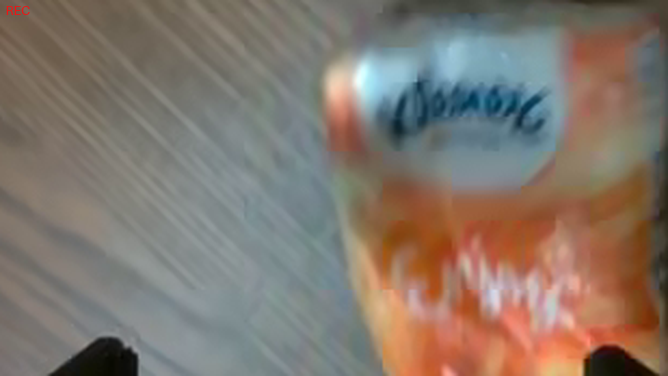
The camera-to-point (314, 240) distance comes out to 159 millimeters.
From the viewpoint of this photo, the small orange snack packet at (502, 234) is 115 millimeters away.
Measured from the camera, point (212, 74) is 151 millimeters away.
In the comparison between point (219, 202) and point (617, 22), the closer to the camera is point (617, 22).
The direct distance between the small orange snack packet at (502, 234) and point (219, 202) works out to 73 millimeters.
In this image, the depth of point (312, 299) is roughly 166 millimeters.
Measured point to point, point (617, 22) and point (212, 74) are 84 millimeters apart.
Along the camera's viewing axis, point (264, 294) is 170 millimeters out.
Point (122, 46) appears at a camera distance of 156 millimeters.
